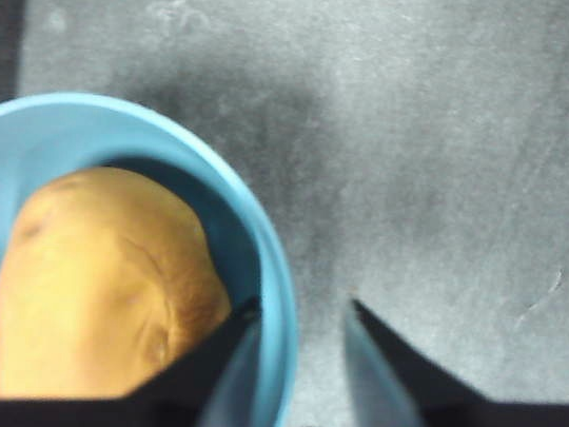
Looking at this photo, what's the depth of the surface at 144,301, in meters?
approx. 0.123 m

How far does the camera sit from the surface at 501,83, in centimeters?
approx. 15.4 cm

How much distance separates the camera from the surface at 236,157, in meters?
approx. 0.173 m

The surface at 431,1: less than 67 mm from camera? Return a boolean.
false

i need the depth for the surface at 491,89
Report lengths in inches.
approx. 6.1 in

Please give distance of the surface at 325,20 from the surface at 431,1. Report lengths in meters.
approx. 0.036 m

